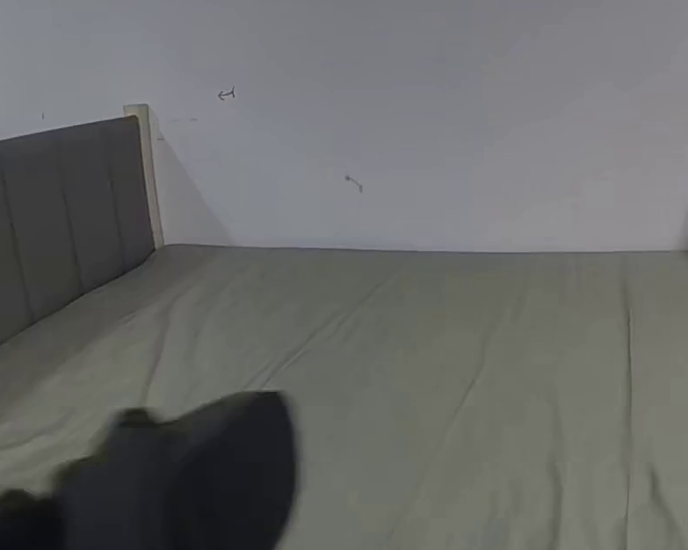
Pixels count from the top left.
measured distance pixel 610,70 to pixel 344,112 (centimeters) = 64
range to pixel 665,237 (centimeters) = 104
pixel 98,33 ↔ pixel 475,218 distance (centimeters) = 119
